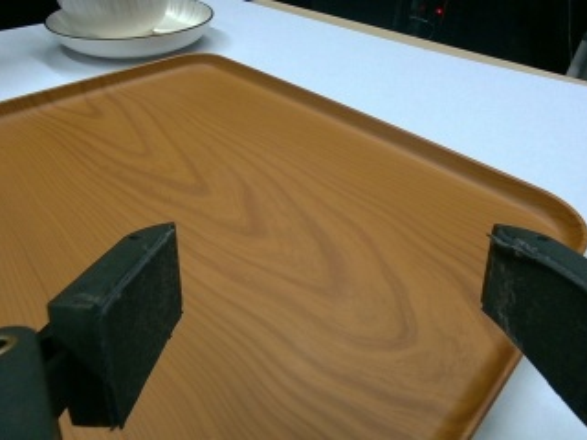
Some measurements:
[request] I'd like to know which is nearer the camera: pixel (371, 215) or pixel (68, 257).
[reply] pixel (68, 257)
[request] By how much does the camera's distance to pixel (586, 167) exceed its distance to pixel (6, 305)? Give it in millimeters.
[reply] 100
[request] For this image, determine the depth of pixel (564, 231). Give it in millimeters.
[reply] 221
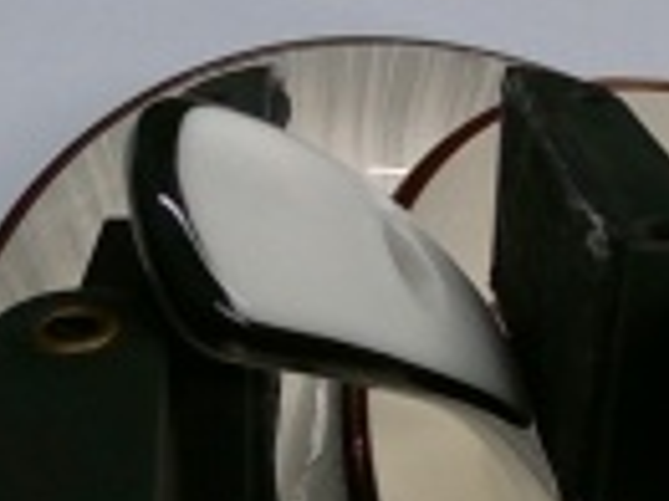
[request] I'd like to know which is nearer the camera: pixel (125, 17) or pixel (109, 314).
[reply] pixel (109, 314)
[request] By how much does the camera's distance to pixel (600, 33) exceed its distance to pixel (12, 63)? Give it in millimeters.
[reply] 79
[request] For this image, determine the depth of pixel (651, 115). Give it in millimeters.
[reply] 144
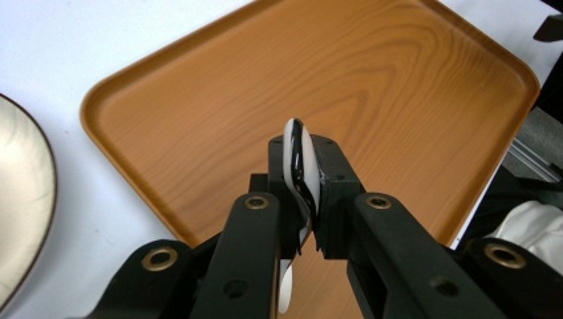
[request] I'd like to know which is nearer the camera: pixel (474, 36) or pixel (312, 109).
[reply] pixel (312, 109)
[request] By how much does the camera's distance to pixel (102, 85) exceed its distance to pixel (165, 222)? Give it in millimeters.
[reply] 34
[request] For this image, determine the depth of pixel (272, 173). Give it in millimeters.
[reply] 91
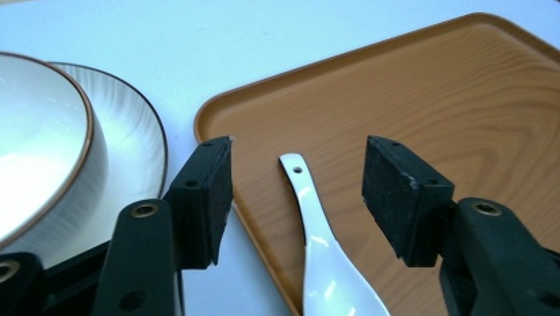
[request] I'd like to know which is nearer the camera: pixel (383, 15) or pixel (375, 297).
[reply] pixel (375, 297)
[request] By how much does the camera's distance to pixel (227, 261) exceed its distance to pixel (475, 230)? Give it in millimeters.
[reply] 105
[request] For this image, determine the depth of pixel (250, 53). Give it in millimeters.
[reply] 275
